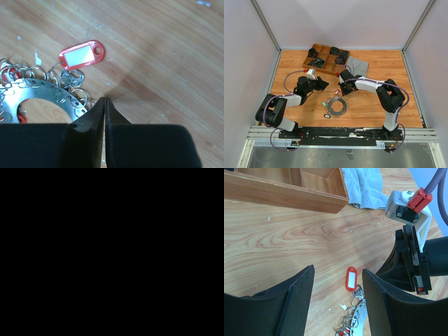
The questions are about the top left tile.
gripper opening for the red tag at [81, 54]: 2.1 centimeters.
distance from camera to the red tag at [81, 54]: 13.2 centimeters.
